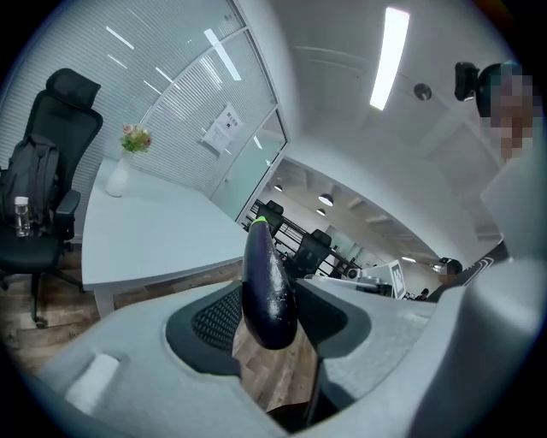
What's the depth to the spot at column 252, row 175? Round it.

Roughly 8 ft.

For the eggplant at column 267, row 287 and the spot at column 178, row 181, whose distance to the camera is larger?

Probably the spot at column 178, row 181.

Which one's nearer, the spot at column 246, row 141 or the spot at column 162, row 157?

The spot at column 162, row 157 is in front.

